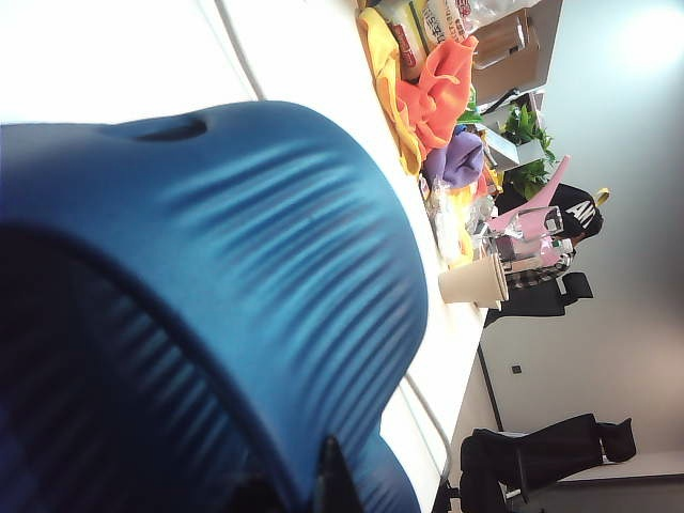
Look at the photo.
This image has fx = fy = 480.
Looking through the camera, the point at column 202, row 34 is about one foot away.
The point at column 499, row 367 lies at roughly fifteen feet from the camera.
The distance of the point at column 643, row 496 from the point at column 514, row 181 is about ten feet.
